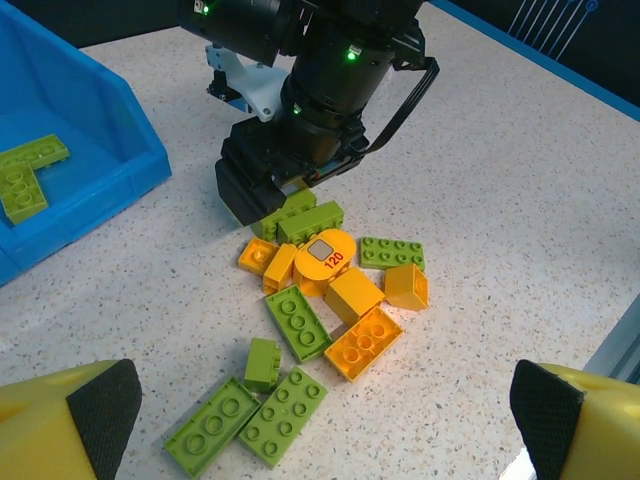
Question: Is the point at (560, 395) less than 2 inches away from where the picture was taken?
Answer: no

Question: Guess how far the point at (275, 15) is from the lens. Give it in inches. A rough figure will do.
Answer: 8 inches

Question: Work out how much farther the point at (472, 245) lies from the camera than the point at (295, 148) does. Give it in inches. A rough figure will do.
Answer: 5 inches

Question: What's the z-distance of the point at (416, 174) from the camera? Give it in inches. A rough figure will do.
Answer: 19 inches

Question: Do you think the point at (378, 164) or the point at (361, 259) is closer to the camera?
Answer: the point at (361, 259)

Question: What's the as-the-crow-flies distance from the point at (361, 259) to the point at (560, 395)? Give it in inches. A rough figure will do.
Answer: 12 inches

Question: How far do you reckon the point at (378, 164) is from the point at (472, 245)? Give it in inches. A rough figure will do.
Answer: 6 inches

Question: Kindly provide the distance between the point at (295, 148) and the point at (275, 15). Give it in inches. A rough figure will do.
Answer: 4 inches

